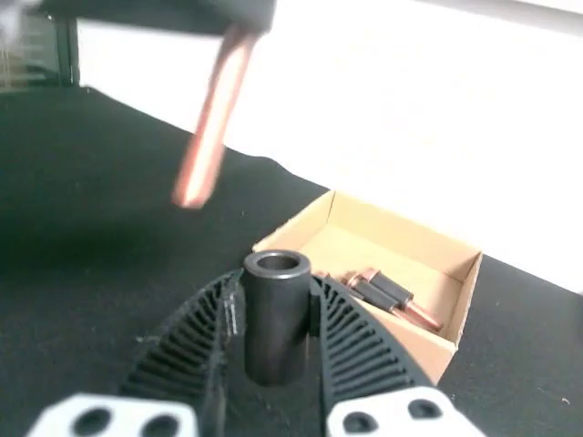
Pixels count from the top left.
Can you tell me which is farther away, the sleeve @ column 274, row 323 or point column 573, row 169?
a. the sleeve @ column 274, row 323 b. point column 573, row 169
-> b.
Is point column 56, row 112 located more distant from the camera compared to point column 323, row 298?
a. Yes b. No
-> a.
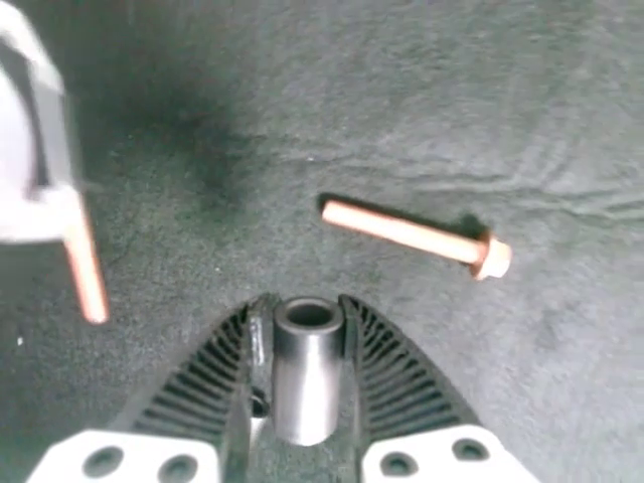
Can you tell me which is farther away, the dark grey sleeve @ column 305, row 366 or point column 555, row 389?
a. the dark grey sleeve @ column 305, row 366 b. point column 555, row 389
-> b.
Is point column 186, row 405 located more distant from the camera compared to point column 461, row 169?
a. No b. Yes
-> a.
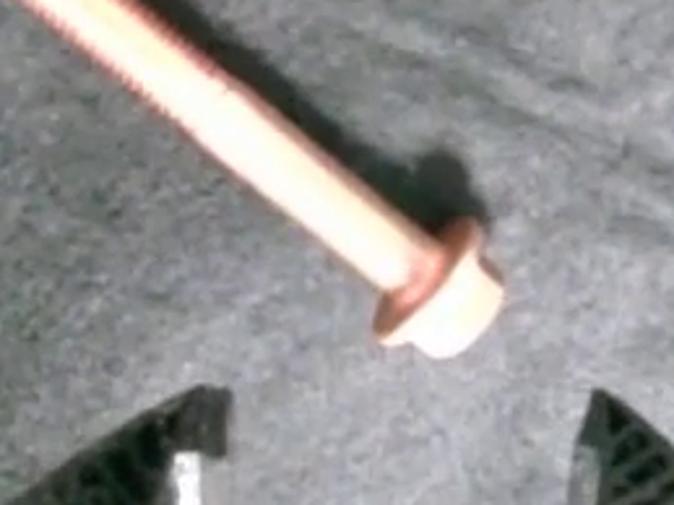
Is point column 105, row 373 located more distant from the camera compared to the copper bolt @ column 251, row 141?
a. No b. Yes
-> b.
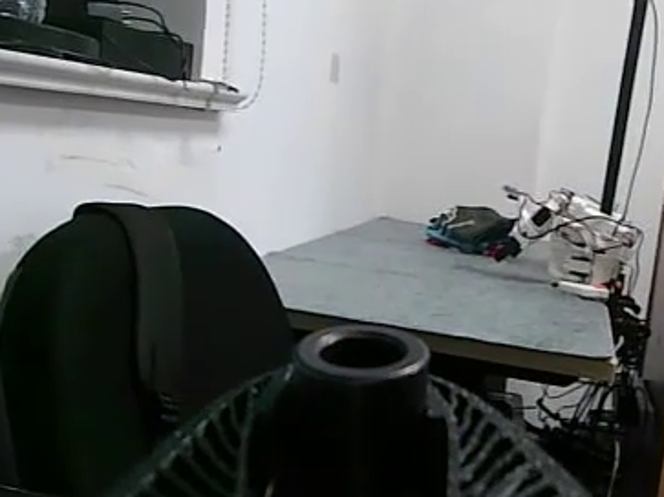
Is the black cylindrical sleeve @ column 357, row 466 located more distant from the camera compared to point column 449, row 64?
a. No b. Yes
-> a.
